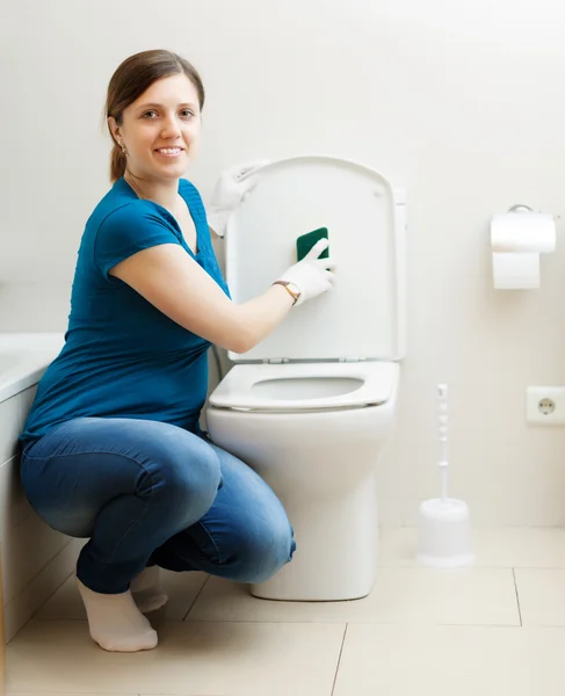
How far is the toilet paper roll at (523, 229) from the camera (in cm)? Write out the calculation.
Edge pixels: (490, 231), (556, 231)
True size across the line of sight ≈ 13.6 cm
Apparent size = 556 − 490 = 66 px
Focal length ≈ 1020 px
Distance from the camera = focal length × true size / apparent size = 1020 × 13.6 / 66 = 210.2 cm
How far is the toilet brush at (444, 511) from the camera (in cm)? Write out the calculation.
Edge pixels: (446, 384), (445, 567)
True size across the line of sight ≈ 37.5 cm
Apparent size = √((446 − 445)² + (567 − 384)²) = 183 px
Distance from the camera = focal length × true size / apparent size = 1020 × 37.5 / 183 = 209.0 cm
